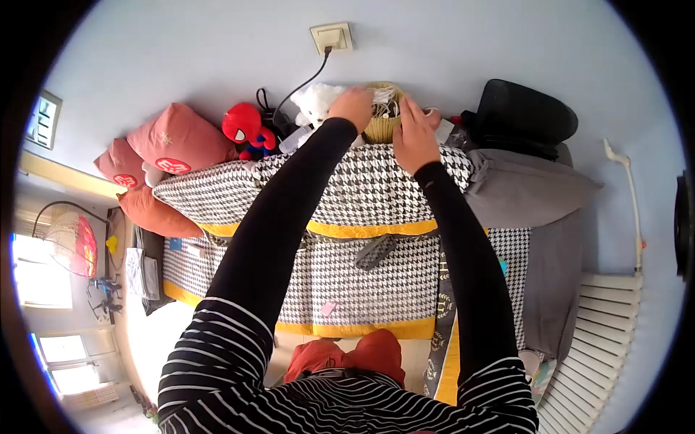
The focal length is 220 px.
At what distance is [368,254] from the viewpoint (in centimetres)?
99.2

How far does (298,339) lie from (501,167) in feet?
4.922

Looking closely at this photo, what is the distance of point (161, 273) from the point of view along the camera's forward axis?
112.6 centimetres

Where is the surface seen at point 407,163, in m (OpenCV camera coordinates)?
(0.099, -0.113, 0.383)

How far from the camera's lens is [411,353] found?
128.1 centimetres

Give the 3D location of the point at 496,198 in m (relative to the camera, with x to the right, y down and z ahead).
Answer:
(0.415, -0.079, 0.543)

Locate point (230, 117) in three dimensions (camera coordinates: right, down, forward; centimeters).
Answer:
(-35.9, -32.1, 53.0)

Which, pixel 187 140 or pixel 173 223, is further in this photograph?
pixel 173 223

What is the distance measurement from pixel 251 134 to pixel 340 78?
32.3 cm

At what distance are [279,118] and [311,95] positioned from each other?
0.182 metres

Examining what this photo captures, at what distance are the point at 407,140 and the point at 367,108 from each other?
0.332ft

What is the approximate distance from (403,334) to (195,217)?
110.3cm

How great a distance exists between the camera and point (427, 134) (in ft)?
1.213

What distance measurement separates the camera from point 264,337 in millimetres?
205

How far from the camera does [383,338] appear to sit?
822mm

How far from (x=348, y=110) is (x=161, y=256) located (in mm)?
1620

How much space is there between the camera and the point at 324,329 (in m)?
0.979

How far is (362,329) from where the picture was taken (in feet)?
3.063

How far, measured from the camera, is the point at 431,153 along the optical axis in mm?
363
